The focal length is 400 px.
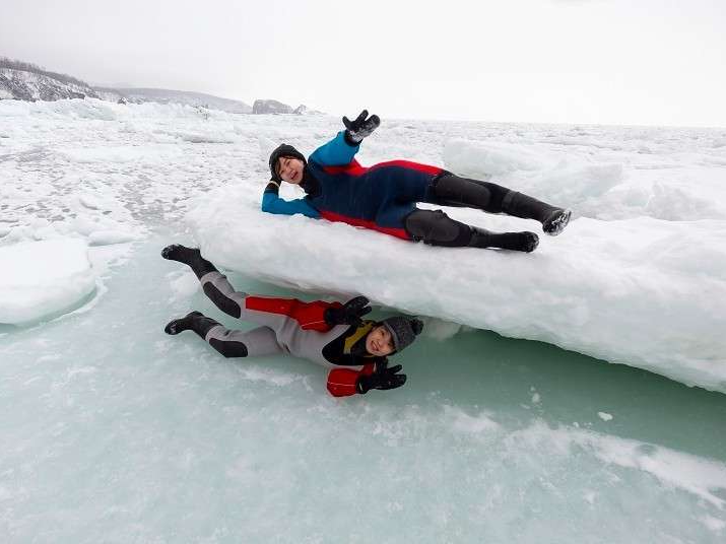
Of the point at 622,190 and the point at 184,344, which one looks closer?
the point at 184,344

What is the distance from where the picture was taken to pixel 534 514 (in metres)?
1.33

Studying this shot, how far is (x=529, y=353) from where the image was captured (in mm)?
2064

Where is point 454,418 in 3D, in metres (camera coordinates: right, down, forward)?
(0.39, 0.63, 1.71)

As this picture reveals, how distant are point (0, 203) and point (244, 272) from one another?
382cm

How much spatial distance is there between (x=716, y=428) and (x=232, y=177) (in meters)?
6.27

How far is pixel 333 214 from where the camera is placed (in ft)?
7.53

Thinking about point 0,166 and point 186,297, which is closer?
point 186,297

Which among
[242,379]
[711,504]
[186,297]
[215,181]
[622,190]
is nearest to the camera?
[711,504]

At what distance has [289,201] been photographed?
240 cm

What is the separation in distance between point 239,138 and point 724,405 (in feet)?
42.2

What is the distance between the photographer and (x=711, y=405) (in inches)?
68.5

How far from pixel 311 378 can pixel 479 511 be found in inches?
37.2

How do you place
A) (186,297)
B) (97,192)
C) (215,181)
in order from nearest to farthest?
(186,297) < (97,192) < (215,181)

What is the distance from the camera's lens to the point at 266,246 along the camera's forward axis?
216 centimetres

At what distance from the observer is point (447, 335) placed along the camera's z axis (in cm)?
221

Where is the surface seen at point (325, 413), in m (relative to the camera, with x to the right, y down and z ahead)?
(-0.16, 0.62, 1.75)

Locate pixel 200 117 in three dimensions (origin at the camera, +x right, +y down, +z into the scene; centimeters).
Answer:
(-970, -924, 2385)

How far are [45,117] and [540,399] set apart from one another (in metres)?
22.0

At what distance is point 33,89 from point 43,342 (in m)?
68.1

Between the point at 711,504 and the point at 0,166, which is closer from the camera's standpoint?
the point at 711,504

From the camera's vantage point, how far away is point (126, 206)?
4.63 meters

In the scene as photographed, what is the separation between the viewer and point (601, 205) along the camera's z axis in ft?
12.9
